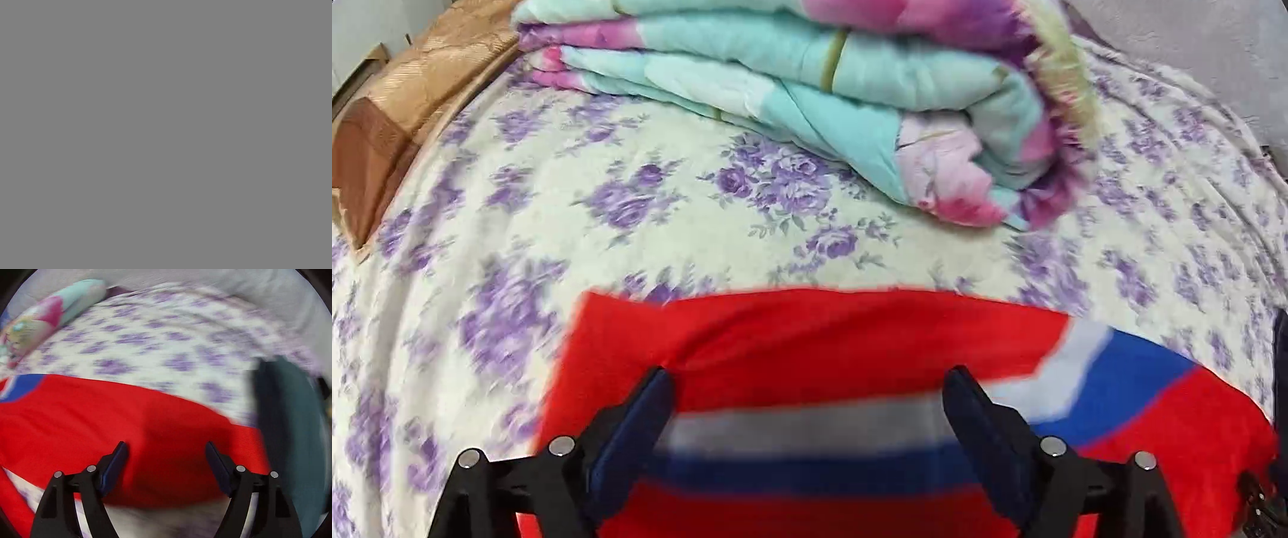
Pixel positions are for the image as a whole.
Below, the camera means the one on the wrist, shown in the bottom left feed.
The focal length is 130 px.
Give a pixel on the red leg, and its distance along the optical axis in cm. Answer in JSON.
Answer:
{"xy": [124, 430], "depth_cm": 10.8}

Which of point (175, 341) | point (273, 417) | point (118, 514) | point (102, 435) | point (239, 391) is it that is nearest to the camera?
point (118, 514)

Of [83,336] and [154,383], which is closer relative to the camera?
[154,383]

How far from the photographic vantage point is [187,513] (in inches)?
3.16

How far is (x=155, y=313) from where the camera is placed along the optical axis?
252 mm

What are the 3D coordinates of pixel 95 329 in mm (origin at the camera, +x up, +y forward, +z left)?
(176, 204, 153)

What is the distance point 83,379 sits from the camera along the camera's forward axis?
12.9cm

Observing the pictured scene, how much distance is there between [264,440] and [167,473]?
0.413 feet

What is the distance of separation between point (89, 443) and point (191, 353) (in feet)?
0.618

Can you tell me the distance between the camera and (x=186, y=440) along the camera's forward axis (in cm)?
11.4

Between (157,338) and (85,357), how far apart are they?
0.126 m

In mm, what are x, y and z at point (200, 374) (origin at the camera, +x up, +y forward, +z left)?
(50, 166, -47)

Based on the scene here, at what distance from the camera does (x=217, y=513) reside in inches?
3.19

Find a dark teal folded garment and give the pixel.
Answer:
(290, 430)

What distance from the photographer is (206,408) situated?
5.36 inches

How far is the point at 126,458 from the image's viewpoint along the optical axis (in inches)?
3.83

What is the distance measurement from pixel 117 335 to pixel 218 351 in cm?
19.3

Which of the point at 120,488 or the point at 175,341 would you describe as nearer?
the point at 120,488

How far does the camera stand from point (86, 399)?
117mm
